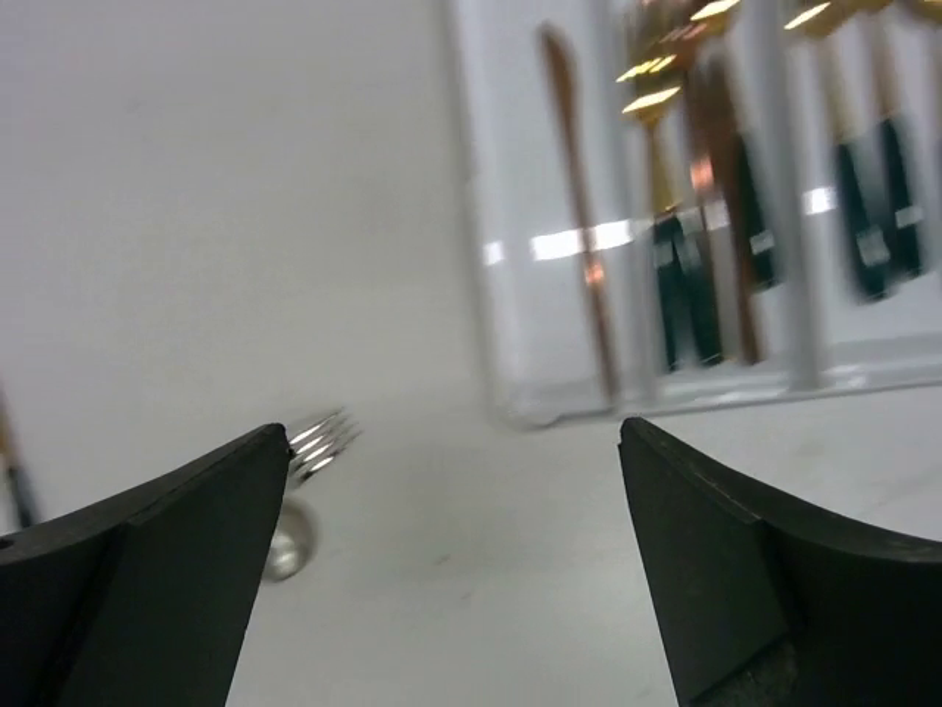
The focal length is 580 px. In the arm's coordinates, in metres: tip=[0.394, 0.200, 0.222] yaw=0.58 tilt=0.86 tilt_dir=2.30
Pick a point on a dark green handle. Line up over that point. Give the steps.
Dark green handle: at (869, 254)
Where the gripper would land: (521, 383)
Offset right in the image: about 0.182 m
Offset up in the image: about 0.067 m
Image right, in the arm's axes = (cos(yaw), sin(yaw)) = (cos(0.58), sin(0.58)) = (0.836, 0.548)
Image up, in the arm's axes = (-sin(yaw), cos(yaw)) = (-0.548, 0.836)
Move = offset right * image right + offset up * image up = 0.182 * (0.836, 0.548) + 0.067 * (-0.548, 0.836) = (0.115, 0.156) m
New position = tip + move = (0.394, 0.200) + (0.115, 0.156) = (0.509, 0.356) m
Length of the move = sqrt(0.115^2 + 0.156^2) = 0.194 m
Already lined up (within 0.02 m)? 0.194 >= 0.02, so no
